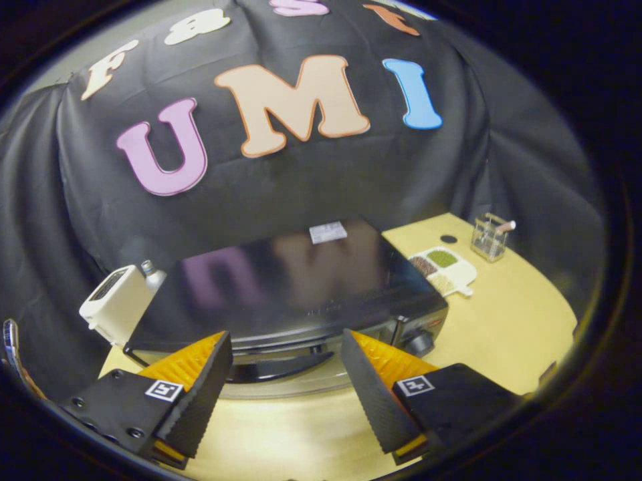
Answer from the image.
[request] How much distance separates the camera from pixel (x=165, y=340), in mm? Return JSON.
[reply] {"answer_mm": 156}
[request] what depth is pixel (x=411, y=351) at
I need it in mm. Return JSON.
[reply] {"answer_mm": 179}
[request] How far into the scene is pixel (x=217, y=100), counting from the camera, in mm? Return JSON.
[reply] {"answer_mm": 415}
[request] Could you estimate how far pixel (x=360, y=286) is from the camera, in mm? Return JSON.
[reply] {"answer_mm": 204}
[request] What's the distance from my viewpoint to pixel (x=319, y=394), in mm? Return JSON.
[reply] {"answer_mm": 242}
[request] How far does pixel (x=179, y=171) lie from the point of view of this shot, in mm? Return JSON.
[reply] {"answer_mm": 500}
